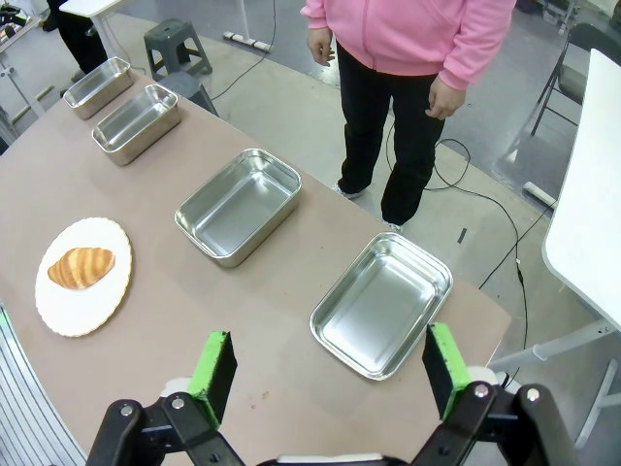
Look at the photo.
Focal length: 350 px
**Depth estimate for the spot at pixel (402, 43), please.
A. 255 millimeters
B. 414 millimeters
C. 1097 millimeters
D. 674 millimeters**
D

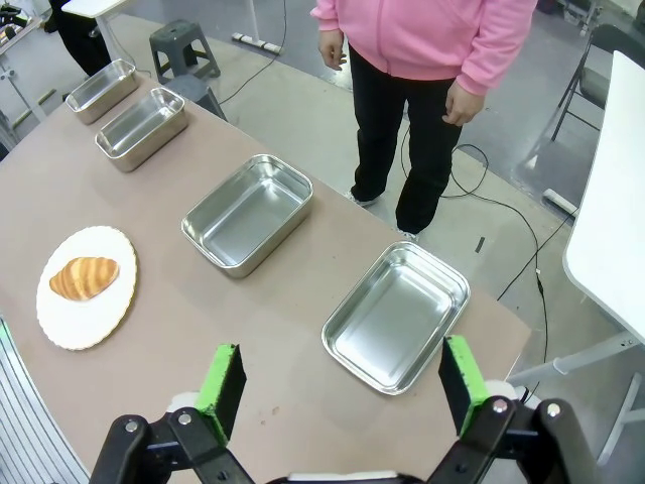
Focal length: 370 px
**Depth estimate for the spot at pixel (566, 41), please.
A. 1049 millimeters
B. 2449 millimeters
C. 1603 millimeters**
B

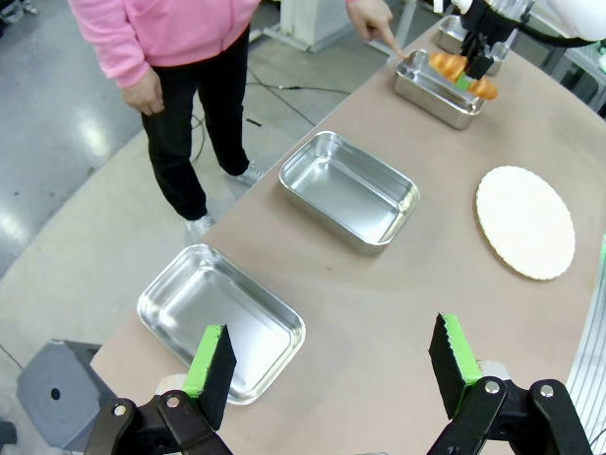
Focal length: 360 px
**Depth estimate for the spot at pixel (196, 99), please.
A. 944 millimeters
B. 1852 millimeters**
B

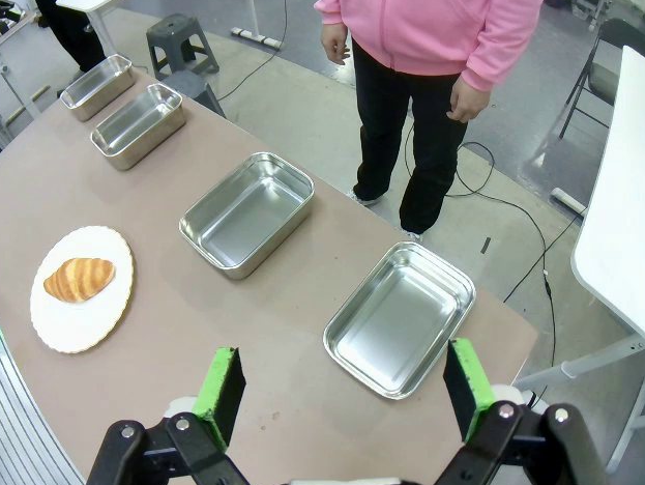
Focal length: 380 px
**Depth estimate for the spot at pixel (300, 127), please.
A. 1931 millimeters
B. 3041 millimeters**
A

